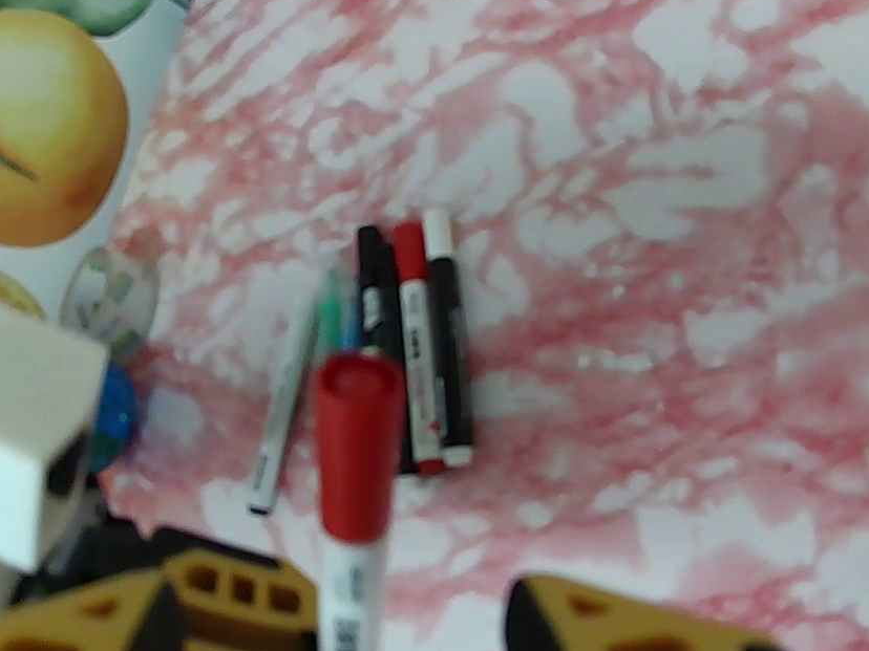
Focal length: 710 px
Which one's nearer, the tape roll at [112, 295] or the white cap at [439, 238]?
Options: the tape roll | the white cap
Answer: the white cap
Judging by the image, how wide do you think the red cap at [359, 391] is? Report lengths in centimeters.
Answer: 1.5 cm.
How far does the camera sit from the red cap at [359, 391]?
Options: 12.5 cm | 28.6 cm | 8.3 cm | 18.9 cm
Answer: 12.5 cm
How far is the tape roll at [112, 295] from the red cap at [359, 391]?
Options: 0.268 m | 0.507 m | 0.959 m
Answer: 0.507 m
